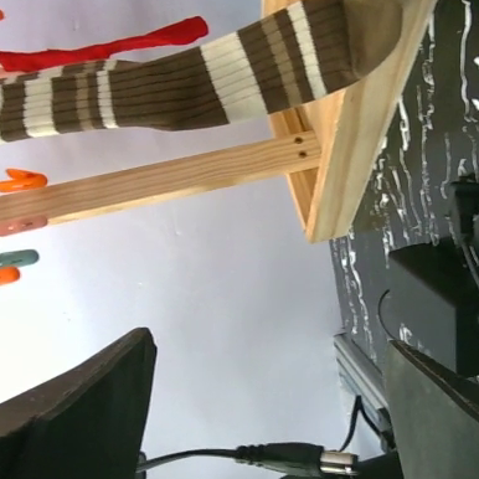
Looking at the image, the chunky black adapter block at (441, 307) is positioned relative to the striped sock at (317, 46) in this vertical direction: down.
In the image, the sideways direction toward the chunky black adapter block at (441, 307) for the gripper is right.
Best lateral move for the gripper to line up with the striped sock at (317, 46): right.
